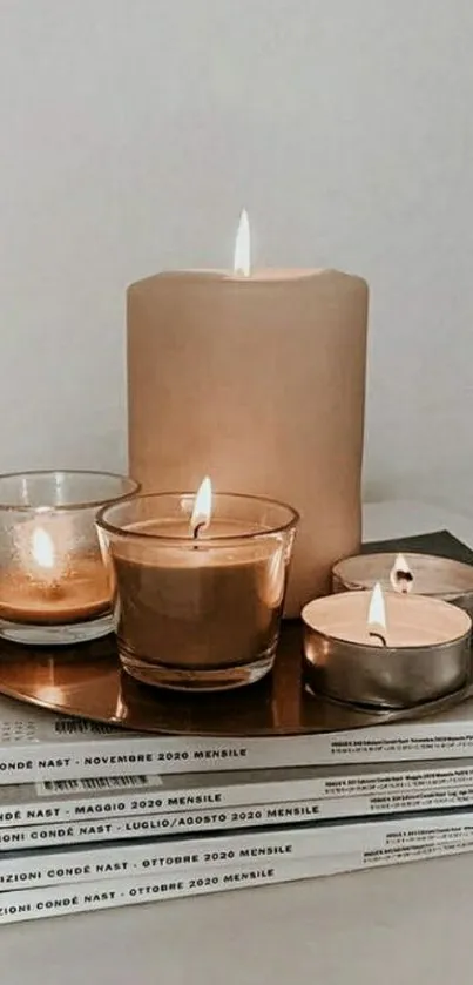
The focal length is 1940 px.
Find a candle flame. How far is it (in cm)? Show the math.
Pixel: (243, 247)
Edge pixels: (242, 276), (244, 209)
Size in pixels = sqrt((244 - 242)**2 + (276 - 209)**2) = 67 px
Real size ~ 2.0 cm
Distance from the camera = focal length * real size / size in pixels = 1940 * 2.0 / 67 = 57.9 cm
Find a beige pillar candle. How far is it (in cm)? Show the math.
Pixel: (255, 398)
Edge pixels: (184, 271), (339, 557)
Size in pixels = sqrt((339 - 184)**2 + (557 - 271)**2) = 325 px
Real size ~ 9.4 cm
Distance from the camera = focal length * real size / size in pixels = 1940 * 9.4 / 325 = 56.1 cm
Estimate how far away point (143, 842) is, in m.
0.49
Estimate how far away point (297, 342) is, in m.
0.56
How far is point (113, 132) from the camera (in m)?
0.71
